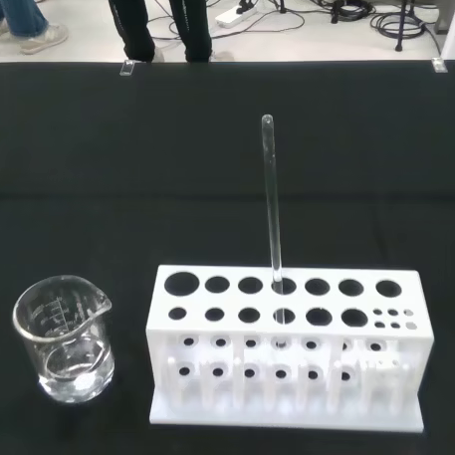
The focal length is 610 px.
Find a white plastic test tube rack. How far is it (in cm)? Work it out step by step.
Location: (355, 331)
Opposite edges: (148, 342), (429, 352)
Span in pixels = sqrt((429 - 148)^2 + (352 - 342)^2) = 281 px
Actual span: about 22.5 cm
Depth = focal length * actual span / span in pixels = 610 * 22.5 / 281 = 48.8 cm
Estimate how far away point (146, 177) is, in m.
0.77
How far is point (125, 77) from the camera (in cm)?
96.7
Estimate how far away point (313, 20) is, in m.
2.83
